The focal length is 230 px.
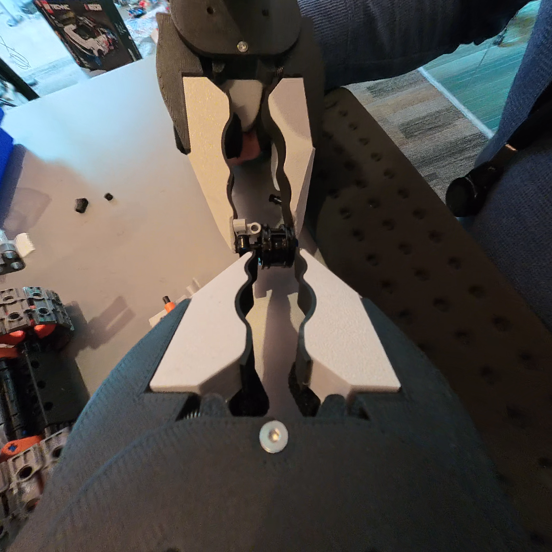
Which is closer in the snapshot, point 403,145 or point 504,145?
point 504,145

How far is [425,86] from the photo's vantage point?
1725 millimetres

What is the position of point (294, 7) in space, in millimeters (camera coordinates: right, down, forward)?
(10, -154, 133)

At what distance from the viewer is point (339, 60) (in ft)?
0.72

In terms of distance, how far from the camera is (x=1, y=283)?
22.9cm

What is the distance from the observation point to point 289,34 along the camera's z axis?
13.4cm

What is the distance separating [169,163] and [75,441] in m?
0.27

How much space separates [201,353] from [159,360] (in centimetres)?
1.2

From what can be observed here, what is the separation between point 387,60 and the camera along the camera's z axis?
0.23 meters

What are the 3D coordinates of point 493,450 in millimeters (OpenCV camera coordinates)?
(110, 88, 117)

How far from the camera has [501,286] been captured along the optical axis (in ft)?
0.47

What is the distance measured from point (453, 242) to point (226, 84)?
0.606 feet

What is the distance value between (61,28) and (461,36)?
5.908ft

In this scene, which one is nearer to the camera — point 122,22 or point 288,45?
point 288,45

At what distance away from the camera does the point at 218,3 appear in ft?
0.41

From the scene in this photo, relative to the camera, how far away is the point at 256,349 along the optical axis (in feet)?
0.56

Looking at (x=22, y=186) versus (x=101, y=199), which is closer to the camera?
(x=101, y=199)

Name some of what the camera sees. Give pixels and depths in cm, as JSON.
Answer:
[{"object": "white connector", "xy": [246, 230], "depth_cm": 14.4}, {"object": "black wheel", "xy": [276, 247], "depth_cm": 14.4}, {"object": "dark box", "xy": [86, 32], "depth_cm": 109.9}, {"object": "grey table", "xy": [104, 149], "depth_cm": 28.3}, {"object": "black perforated board", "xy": [418, 239], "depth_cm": 16.4}]
